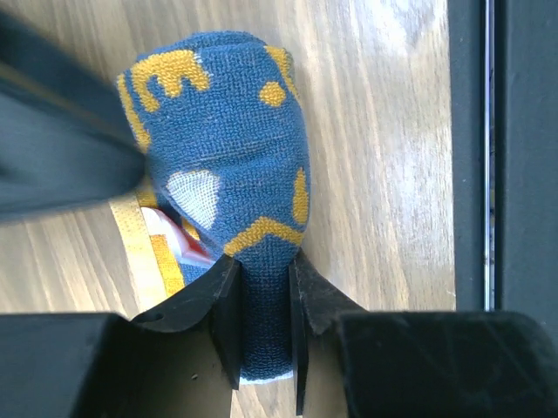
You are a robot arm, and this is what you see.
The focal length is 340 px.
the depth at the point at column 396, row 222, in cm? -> I'd estimate 17 cm.
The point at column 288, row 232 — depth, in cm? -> That's 12 cm.
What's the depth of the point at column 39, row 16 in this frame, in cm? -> 16 cm or so.
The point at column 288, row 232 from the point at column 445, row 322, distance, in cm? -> Approximately 9 cm.
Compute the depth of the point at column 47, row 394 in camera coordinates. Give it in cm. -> The camera is 3 cm from the point at column 47, row 394.
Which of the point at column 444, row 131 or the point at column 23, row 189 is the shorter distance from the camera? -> The point at column 23, row 189 is closer.
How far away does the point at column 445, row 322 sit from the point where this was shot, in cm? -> Approximately 3 cm.
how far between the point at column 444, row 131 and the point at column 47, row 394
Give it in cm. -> Roughly 17 cm in a straight line.
